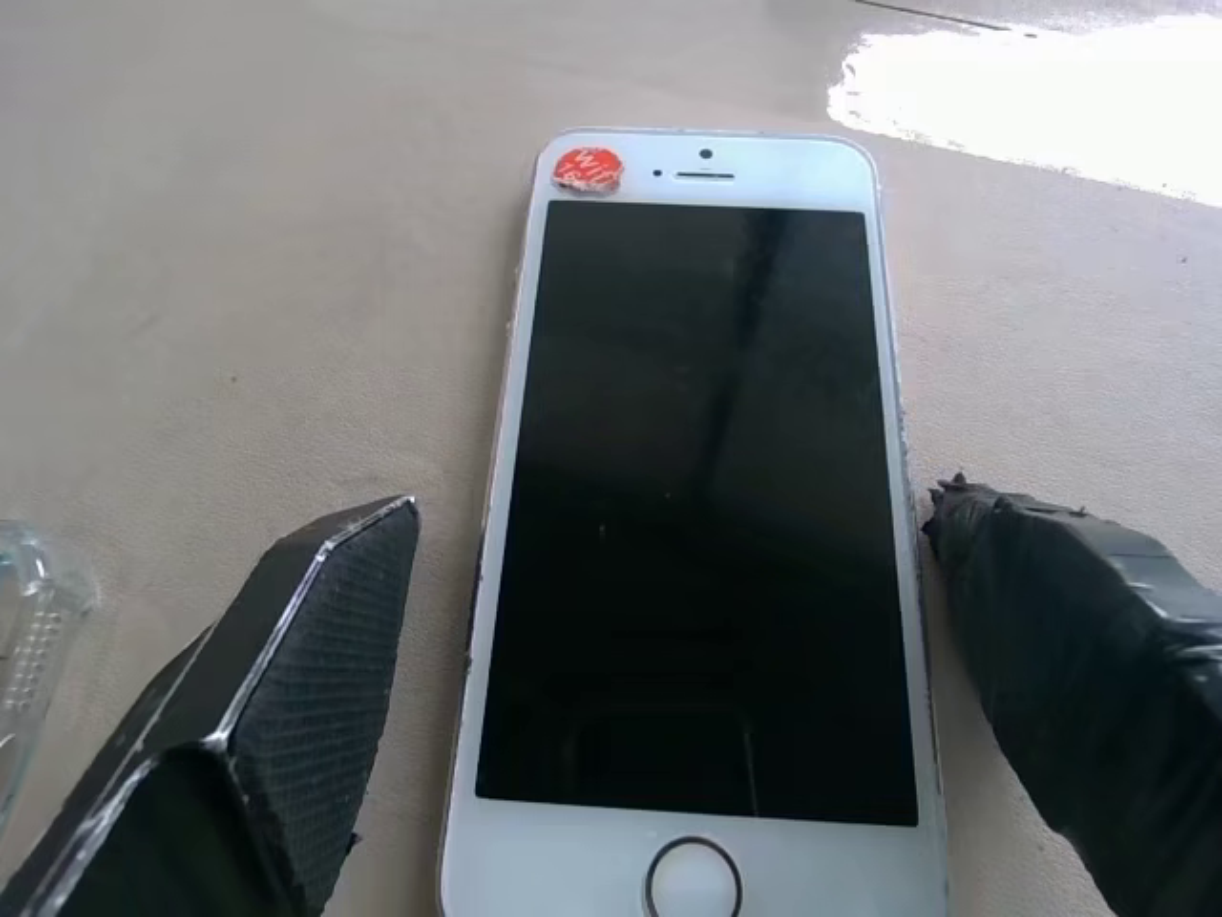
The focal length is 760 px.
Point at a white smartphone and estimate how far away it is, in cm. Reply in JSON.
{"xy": [715, 721], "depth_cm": 8.6}
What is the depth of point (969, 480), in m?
0.105
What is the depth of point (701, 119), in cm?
13.7
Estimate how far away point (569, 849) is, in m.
0.080
